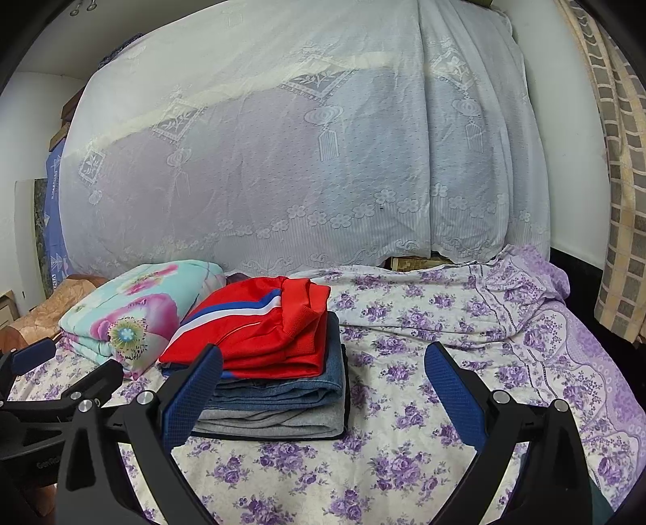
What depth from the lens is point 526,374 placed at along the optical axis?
331mm

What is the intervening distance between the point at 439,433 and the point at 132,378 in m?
0.566

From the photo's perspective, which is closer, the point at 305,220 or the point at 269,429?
the point at 269,429

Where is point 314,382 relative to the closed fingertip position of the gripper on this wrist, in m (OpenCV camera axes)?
(-0.013, 0.085, 0.133)

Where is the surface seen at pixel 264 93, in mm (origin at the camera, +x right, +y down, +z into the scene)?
(-170, -515, 554)

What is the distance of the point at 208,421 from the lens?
280mm

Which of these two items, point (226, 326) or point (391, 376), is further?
point (391, 376)

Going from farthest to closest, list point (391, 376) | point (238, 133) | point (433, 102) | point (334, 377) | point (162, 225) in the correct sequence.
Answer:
point (162, 225), point (238, 133), point (433, 102), point (391, 376), point (334, 377)

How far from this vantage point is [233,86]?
0.551 meters

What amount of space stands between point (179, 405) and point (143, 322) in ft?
1.594

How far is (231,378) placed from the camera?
0.875 ft

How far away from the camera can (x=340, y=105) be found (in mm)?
537

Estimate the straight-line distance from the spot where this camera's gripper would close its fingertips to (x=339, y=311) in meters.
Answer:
0.431

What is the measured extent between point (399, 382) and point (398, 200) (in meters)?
0.406

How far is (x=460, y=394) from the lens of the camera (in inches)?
3.01

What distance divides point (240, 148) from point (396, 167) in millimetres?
425

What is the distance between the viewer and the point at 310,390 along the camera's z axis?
266mm

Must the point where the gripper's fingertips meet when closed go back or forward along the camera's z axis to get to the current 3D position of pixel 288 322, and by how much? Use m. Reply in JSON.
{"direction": "forward", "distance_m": 0.144}

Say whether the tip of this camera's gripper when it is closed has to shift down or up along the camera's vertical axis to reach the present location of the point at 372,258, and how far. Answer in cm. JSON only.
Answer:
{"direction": "up", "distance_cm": 7.9}

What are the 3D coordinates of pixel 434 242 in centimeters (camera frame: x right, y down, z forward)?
(28.4, -8.5, 59.6)

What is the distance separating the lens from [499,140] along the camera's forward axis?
0.492 meters

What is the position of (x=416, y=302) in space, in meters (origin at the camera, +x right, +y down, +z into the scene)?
(0.209, 0.063, 0.539)

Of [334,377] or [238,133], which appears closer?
[334,377]

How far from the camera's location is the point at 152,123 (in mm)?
569

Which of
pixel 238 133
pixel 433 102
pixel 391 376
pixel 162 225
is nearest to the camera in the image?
pixel 391 376

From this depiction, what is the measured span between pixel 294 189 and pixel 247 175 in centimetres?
14.5

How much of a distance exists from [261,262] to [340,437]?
53.4cm
